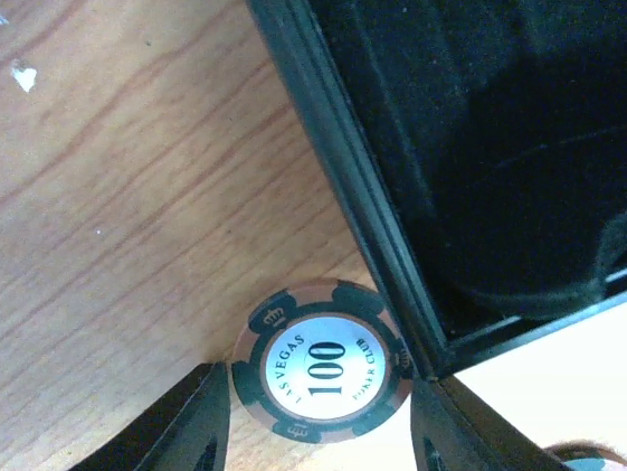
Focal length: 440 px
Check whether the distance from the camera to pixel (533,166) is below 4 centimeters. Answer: No.
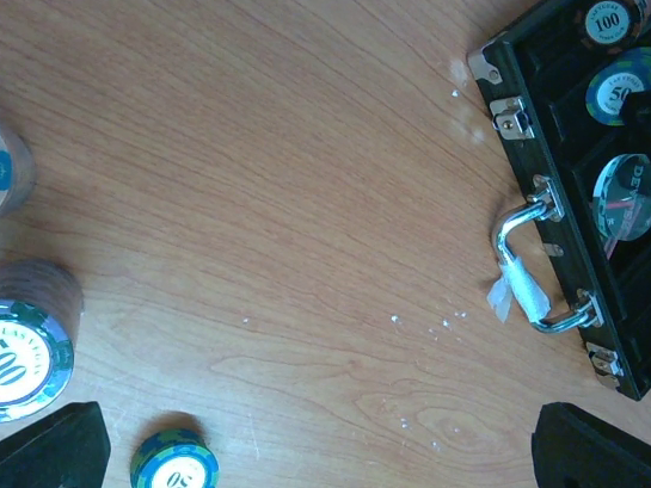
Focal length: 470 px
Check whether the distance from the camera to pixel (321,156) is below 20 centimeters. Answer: No.
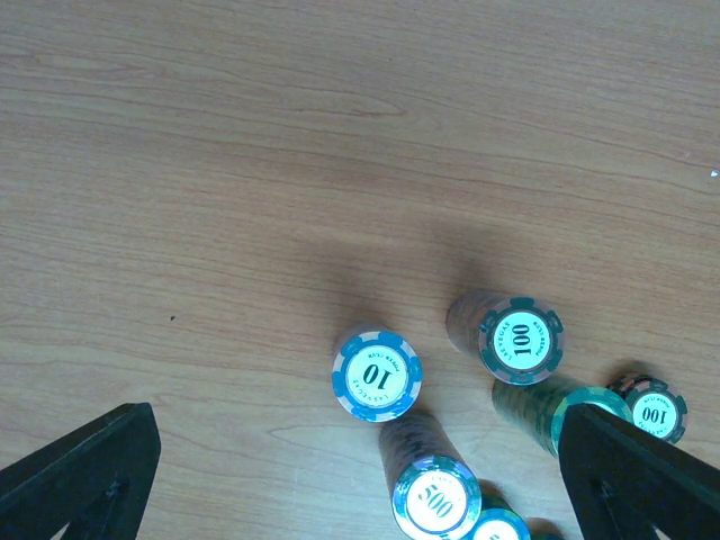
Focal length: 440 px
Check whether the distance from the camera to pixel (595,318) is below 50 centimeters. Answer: Yes.
